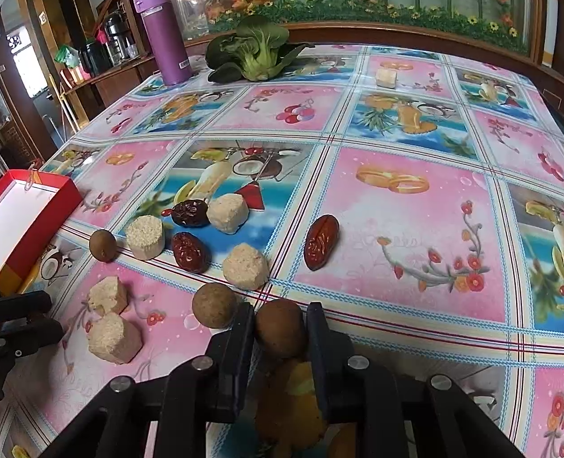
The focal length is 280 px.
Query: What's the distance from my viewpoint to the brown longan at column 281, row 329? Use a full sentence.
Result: Looking through the camera, the brown longan at column 281, row 329 is about 10.6 cm away.
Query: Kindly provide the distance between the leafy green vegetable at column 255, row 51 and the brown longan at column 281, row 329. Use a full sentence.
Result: The Euclidean distance from the leafy green vegetable at column 255, row 51 to the brown longan at column 281, row 329 measures 36.3 cm.
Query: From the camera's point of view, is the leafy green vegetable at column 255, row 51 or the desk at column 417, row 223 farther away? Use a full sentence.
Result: Given the desk at column 417, row 223 and the leafy green vegetable at column 255, row 51, the farther one from the lens is the leafy green vegetable.
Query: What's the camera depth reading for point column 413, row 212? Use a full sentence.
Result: The range from the camera to point column 413, row 212 is 16.0 cm.
